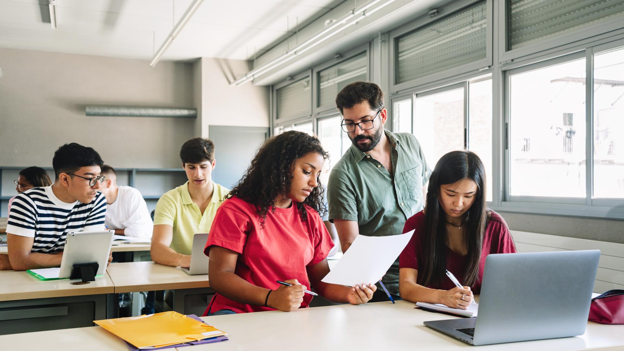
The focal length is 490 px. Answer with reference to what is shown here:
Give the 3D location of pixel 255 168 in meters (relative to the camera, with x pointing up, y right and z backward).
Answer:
(0.03, -0.22, -1.91)

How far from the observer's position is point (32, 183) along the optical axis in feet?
15.7

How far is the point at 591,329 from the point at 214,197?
86.2 inches

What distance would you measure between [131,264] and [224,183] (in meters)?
5.41

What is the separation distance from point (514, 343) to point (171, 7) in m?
5.48

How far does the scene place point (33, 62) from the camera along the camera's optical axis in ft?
25.1

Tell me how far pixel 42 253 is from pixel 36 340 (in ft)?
4.67

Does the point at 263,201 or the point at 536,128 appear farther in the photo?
the point at 536,128

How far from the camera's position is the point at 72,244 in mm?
2295

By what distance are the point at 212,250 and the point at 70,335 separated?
1.76 feet

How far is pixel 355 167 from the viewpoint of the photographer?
2.36 metres

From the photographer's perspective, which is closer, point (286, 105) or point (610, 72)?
point (610, 72)

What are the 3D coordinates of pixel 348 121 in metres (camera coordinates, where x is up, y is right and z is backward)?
(0.26, 0.17, -2.32)

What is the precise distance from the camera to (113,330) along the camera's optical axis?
1395 mm

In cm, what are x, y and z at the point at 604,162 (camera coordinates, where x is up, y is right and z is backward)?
(8, 193, -326)

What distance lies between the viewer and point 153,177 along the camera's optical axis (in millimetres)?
8242

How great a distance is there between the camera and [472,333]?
4.73ft

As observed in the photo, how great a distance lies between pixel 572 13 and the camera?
3404mm

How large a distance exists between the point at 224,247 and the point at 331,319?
1.49 feet

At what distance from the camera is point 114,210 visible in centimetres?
438

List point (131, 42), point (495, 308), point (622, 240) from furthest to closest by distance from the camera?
point (131, 42) > point (622, 240) > point (495, 308)

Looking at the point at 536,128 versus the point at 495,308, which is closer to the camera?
the point at 495,308

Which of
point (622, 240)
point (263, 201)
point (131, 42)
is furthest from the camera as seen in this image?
point (131, 42)
